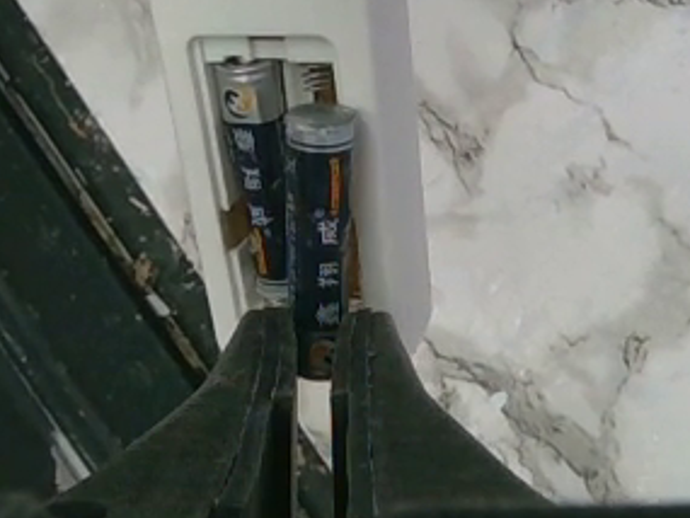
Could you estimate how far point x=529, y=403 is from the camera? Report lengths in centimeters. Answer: I'd say 34.2 centimeters.
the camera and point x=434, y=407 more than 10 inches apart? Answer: No
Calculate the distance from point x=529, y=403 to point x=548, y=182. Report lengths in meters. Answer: Approximately 0.080 meters.
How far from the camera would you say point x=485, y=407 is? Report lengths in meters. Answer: It's 0.348 meters away.
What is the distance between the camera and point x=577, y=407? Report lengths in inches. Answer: Roughly 13.3 inches from the viewpoint.
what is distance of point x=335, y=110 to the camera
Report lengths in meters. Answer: 0.139 meters or so.
